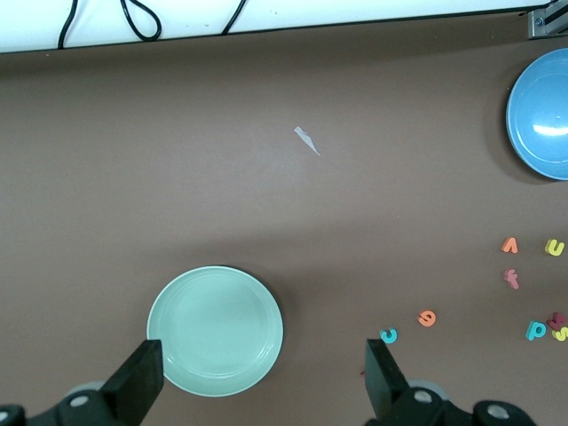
(1) How far in front of the end effector tip, along its axis, is the green plate near (215,330) in cm?
Solution: ~34.7 cm
(2) Q: lateral offset of the green plate near (215,330) from the end effector's fingertips. (in cm)
Solution: 9.9 cm to the left
